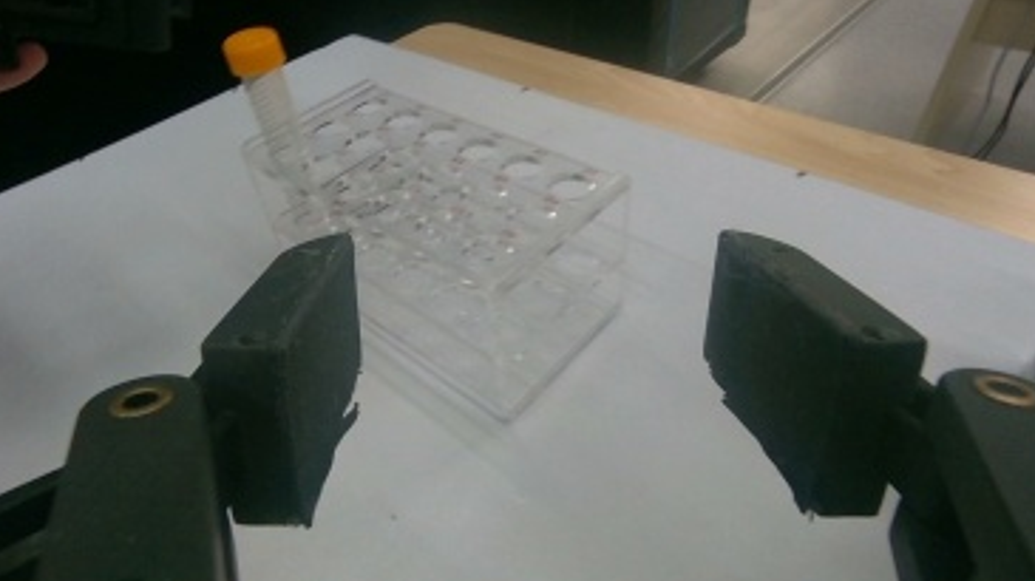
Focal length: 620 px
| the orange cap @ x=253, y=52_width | 20 mm |
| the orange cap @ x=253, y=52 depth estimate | 234 mm |
